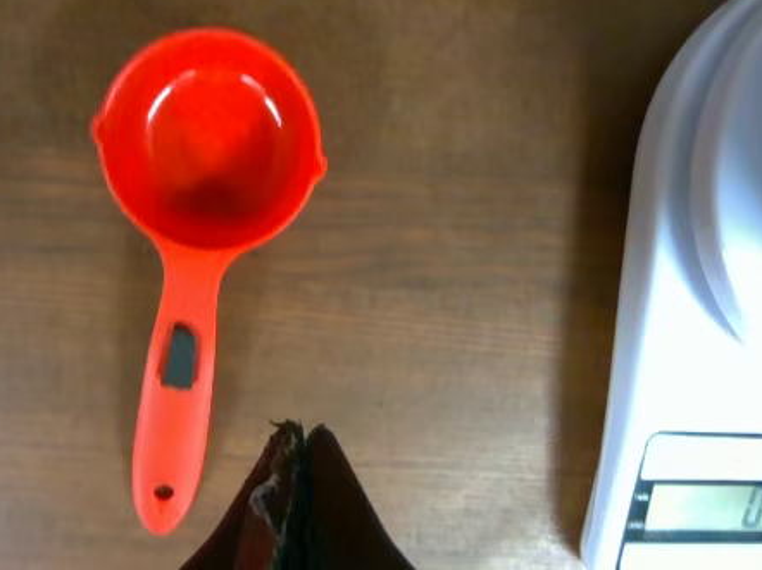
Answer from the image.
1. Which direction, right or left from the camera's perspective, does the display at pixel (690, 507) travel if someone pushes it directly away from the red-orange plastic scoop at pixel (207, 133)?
Right.
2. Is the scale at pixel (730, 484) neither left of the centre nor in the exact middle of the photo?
Yes.
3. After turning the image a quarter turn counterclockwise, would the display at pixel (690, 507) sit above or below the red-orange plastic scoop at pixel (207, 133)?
Above.
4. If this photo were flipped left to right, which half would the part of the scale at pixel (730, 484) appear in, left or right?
Left.
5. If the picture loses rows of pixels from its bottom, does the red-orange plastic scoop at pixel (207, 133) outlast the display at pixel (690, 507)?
Yes.
